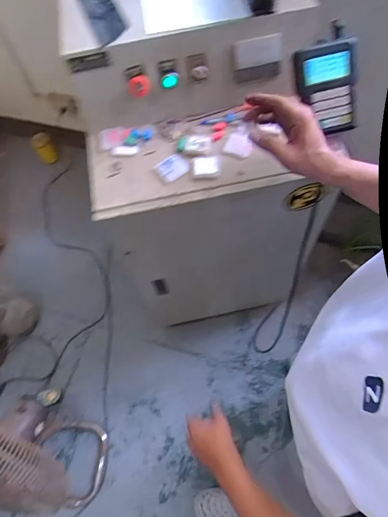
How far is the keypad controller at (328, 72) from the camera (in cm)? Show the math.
Edge pixels: (334, 24), (334, 133)
Real size ~ 19.5 cm
Size in pixels = 133 - 24 = 109 px
Focal length ~ 350 px
Depth = focal length * real size / size in pixels = 350 * 19.5 / 109 = 62.6 cm
